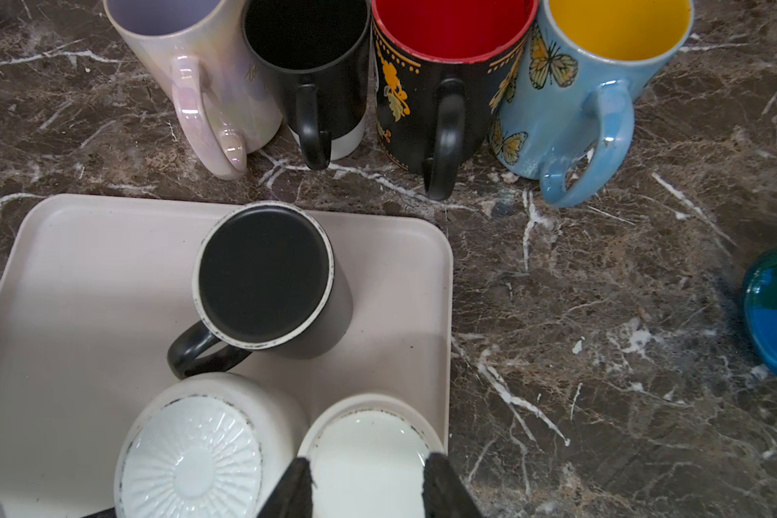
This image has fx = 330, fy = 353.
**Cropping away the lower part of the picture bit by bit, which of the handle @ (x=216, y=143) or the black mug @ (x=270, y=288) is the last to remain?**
the handle

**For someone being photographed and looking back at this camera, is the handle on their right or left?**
right

